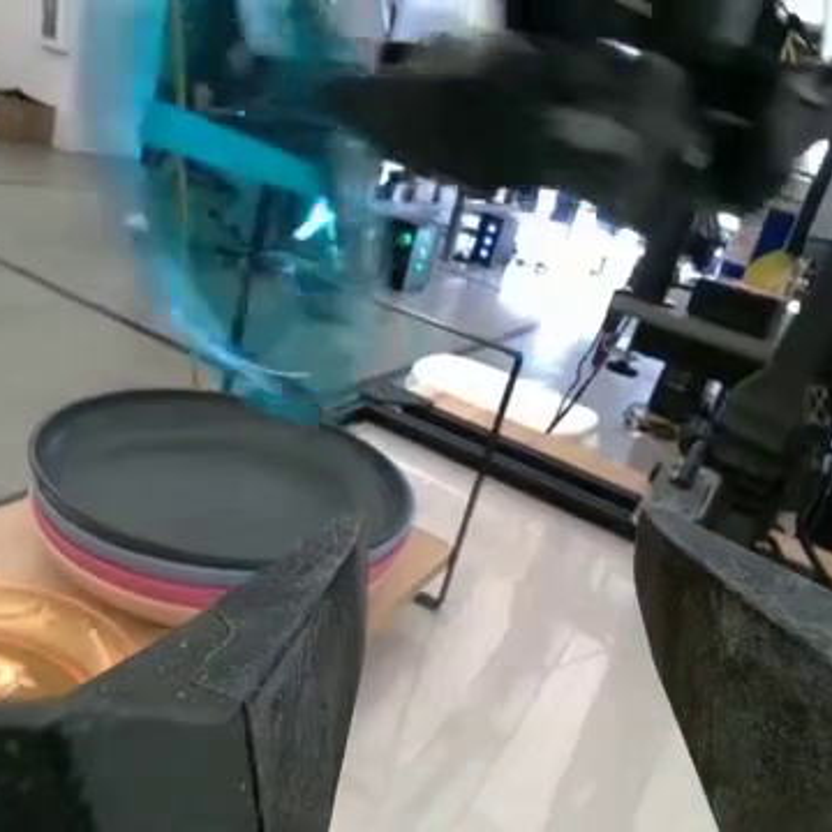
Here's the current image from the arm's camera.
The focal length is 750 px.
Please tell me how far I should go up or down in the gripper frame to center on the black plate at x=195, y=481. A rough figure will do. Move the gripper 13 cm down.
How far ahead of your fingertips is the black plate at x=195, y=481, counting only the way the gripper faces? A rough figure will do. Around 31 cm to go.
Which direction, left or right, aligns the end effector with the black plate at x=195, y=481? Going by the photo, left.
